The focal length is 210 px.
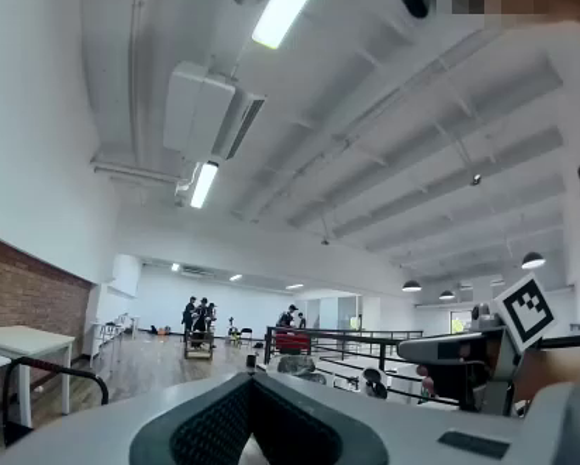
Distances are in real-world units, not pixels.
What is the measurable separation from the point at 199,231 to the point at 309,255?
8.723ft

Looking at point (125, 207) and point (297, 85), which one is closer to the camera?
point (297, 85)

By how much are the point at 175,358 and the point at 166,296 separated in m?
1.95

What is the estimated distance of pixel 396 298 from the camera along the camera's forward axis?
6.20 meters

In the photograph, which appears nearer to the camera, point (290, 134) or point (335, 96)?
point (335, 96)

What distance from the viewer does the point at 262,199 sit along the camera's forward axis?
403.9 cm

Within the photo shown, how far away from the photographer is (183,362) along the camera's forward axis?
3.44 meters

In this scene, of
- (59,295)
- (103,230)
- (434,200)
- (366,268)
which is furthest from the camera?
(366,268)

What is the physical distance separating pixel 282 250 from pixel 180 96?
386.6cm

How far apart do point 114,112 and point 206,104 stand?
3.999 feet

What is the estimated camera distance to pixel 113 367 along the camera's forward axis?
7.278 ft

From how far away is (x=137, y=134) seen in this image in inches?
83.67

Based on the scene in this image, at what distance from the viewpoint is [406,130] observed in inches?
108.74

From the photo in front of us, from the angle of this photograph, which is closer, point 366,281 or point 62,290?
point 62,290

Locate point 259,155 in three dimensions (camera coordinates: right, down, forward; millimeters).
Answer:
(-413, -1128, 3070)

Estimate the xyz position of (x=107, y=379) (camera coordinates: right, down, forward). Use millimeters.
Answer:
(-2398, 1924, 1740)

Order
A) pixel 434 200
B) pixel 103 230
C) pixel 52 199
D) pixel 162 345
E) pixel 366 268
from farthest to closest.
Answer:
pixel 366 268 → pixel 162 345 → pixel 434 200 → pixel 103 230 → pixel 52 199

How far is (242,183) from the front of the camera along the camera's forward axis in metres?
3.67

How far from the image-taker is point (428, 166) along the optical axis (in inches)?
130.60

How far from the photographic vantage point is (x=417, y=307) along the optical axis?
247.11 inches

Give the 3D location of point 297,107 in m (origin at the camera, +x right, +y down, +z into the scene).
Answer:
(0.129, -1.462, 2.419)

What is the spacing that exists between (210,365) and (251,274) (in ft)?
7.09

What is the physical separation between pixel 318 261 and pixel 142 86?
15.721 ft
